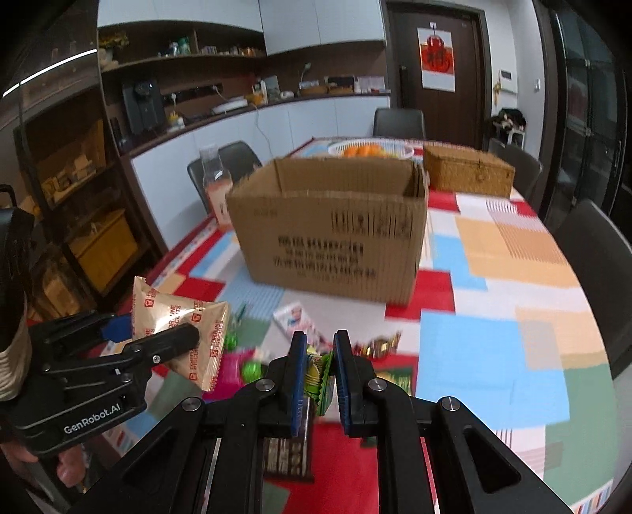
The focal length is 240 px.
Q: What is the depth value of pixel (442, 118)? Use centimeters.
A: 183.9 centimeters
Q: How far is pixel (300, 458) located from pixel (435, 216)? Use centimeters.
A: 48.8 centimeters
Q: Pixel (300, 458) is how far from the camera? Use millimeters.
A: 170 millimeters
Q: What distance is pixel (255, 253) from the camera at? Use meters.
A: 0.320 meters
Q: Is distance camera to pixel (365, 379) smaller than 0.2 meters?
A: yes
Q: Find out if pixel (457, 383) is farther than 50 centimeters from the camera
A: no
